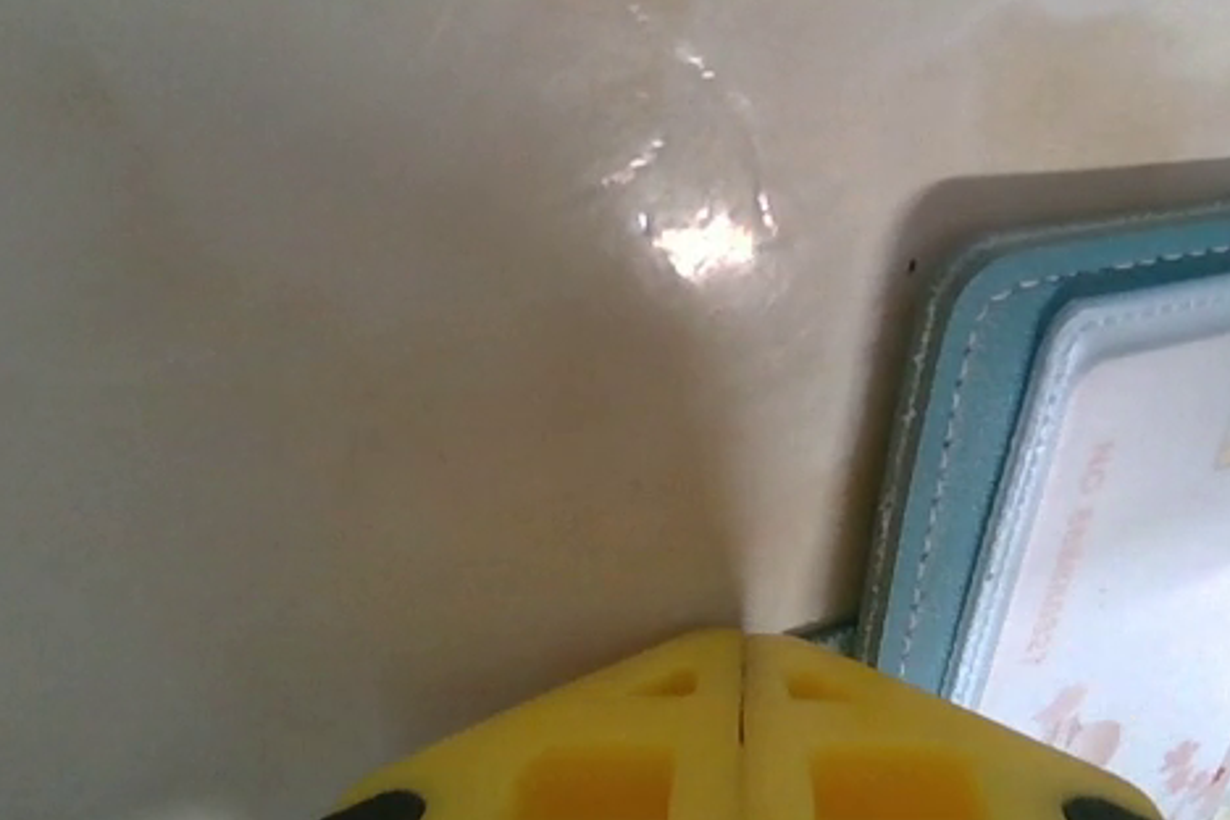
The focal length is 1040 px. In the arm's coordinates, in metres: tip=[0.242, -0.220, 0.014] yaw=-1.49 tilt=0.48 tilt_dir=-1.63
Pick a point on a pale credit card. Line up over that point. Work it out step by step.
Pale credit card: pixel (1215, 469)
Spot straight below the gripper: (733, 670)
Gap right in the image ≈ 0.047 m
Gap up in the image ≈ 0.013 m
Image right, in the arm's axes = (cos(yaw), sin(yaw)) = (cos(-1.49), sin(-1.49)) = (0.081, -0.997)
Image up, in the arm's axes = (-sin(yaw), cos(yaw)) = (0.997, 0.081)
Move = gap right * image right + gap up * image up = 0.047 * (0.081, -0.997) + 0.013 * (0.997, 0.081) = (0.017, -0.046) m
Goal = tip + move = (0.242, -0.220) + (0.017, -0.046) = (0.259, -0.266) m
Distance to move = sqrt(0.017^2 + (-0.046)^2) = 0.049 m
Lined up before the move (within 0.02 m)? 0.049 >= 0.02, so no
